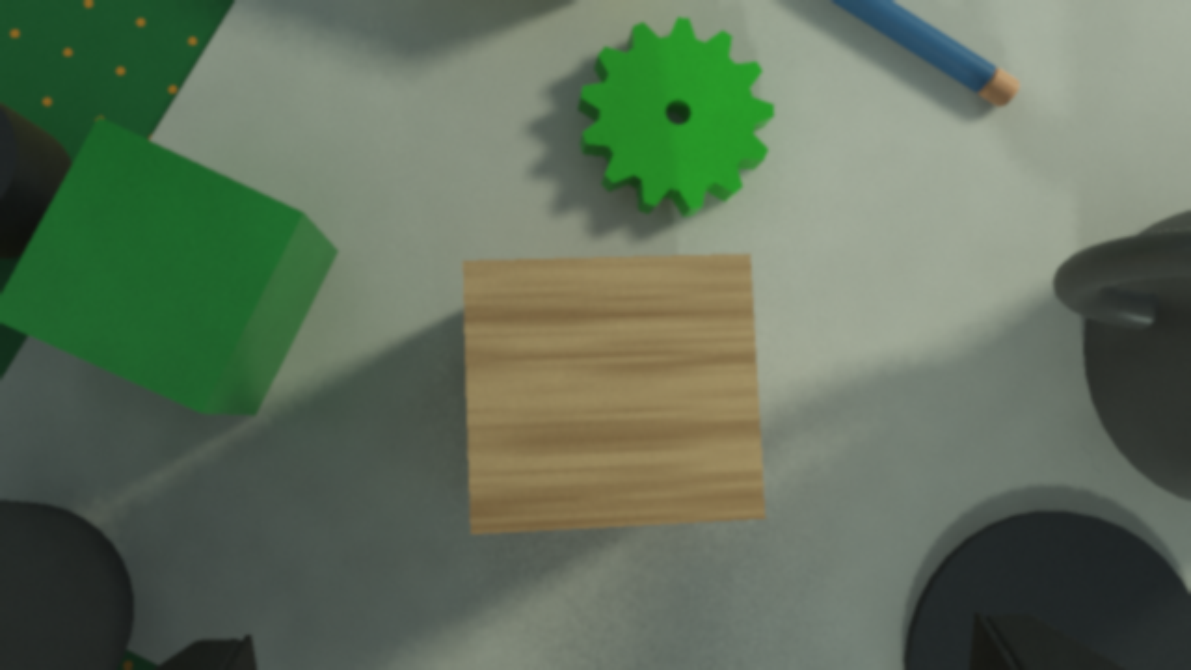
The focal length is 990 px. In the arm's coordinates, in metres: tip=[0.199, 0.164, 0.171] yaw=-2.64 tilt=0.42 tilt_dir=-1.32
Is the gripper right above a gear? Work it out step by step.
Gear: pixel (685, 92)
Spot straight below the gripper: (543, 518)
Offset right in the picture ≈ 0.041 m
Offset up in the picture ≈ 0.113 m
Picture right, in the arm's axes = (cos(yaw), sin(yaw)) = (cos(-2.64), sin(-2.64)) = (-0.877, -0.481)
Picture up, in the arm's axes = (-sin(yaw), cos(yaw)) = (0.481, -0.877)
Move = offset right × picture right + offset up × picture up = 0.041 × (-0.877, -0.481) + 0.113 × (0.481, -0.877) = (0.018, -0.119) m
Target = tip + move = (0.199, 0.164) + (0.018, -0.119) = (0.217, 0.045) m
Distance to move = √(0.018² + (-0.119)²) = 0.120 m
Lined up (within 0.02 m)? 0.120 ≥ 0.02, so no
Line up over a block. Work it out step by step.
Block: pixel (611, 391)
Spot straight below the gripper: (543, 518)
Offset right in the picture ≈ 0.010 m
Offset up in the picture ≈ 0.031 m
Picture right, in the arm's axes = (cos(yaw), sin(yaw)) = (cos(-2.64), sin(-2.64)) = (-0.877, -0.481)
Picture up, in the arm's axes = (-sin(yaw), cos(yaw)) = (0.481, -0.877)
Move = offset right × picture right + offset up × picture up = 0.010 × (-0.877, -0.481) + 0.031 × (0.481, -0.877) = (0.006, -0.032) m
Target = tip + move = (0.199, 0.164) + (0.006, -0.032) = (0.205, 0.132) m
Distance to move = √(0.006² + (-0.032)²) = 0.033 m
Already lined up (within 0.02 m)? 0.033 ≥ 0.02, so no
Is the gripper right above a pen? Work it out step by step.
Pen: pixel (935, 49)
Spot straight below the gripper: (543, 518)
Offset right in the picture ≈ 0.114 m
Offset up in the picture ≈ 0.126 m
Picture right, in the arm's axes = (cos(yaw), sin(yaw)) = (cos(-2.64), sin(-2.64)) = (-0.877, -0.481)
Picture up, in the arm's axes = (-sin(yaw), cos(yaw)) = (0.481, -0.877)
Move = offset right × picture right + offset up × picture up = 0.114 × (-0.877, -0.481) + 0.126 × (0.481, -0.877) = (-0.039, -0.165) m
Target = tip + move = (0.199, 0.164) + (-0.039, -0.165) = (0.160, -0.001) m
Distance to move = √((-0.039)² + (-0.165)²) = 0.170 m
Lined up (within 0.02 m)? 0.170 ≥ 0.02, so no
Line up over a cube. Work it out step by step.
Cube: pixel (168, 274)
Spot straight below the gripper: (543, 518)
Offset right in the picture ≈ -0.082 m
Offset up in the picture ≈ 0.061 m
Picture right, in the arm's axes = (cos(yaw), sin(yaw)) = (cos(-2.64), sin(-2.64)) = (-0.877, -0.481)
Picture up, in the arm's axes = (-sin(yaw), cos(yaw)) = (0.481, -0.877)
Move = offset right × picture right + offset up × picture up = -0.082 × (-0.877, -0.481) + 0.061 × (0.481, -0.877) = (0.101, -0.014) m
Target = tip + move = (0.199, 0.164) + (0.101, -0.014) = (0.300, 0.150) m
Distance to move = √(0.101² + (-0.014)²) = 0.102 m
Already lined up (within 0.02 m)? 0.102 ≥ 0.02, so no
